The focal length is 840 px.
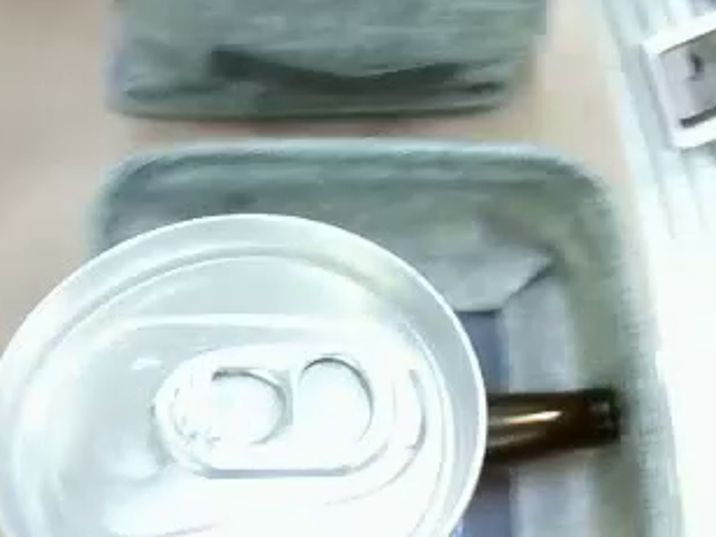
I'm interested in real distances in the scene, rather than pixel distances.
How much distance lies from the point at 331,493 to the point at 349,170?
275 mm

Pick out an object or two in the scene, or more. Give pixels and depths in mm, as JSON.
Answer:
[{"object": "blue can", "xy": [238, 440], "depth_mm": 95}]

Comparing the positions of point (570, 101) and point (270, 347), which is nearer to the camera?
point (270, 347)

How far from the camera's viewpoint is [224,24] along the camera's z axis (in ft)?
1.232

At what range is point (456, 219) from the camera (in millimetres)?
390

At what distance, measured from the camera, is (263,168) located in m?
0.354

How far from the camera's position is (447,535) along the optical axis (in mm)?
92

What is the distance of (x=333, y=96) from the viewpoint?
43.1cm

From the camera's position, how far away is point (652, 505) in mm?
302

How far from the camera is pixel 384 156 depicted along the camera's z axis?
353 millimetres

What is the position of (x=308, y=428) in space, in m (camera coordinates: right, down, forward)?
(-0.006, 0.019, 0.097)

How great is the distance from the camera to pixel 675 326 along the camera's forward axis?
56.8cm

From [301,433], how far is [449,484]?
1.8 centimetres

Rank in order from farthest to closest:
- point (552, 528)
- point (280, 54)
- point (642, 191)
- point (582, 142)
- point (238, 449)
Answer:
point (642, 191)
point (582, 142)
point (280, 54)
point (552, 528)
point (238, 449)

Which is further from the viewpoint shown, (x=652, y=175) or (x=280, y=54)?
(x=652, y=175)

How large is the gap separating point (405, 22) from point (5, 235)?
224 mm

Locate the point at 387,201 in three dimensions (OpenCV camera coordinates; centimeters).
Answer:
(1.3, -3.0, 37.6)

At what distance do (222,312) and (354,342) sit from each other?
1.7cm
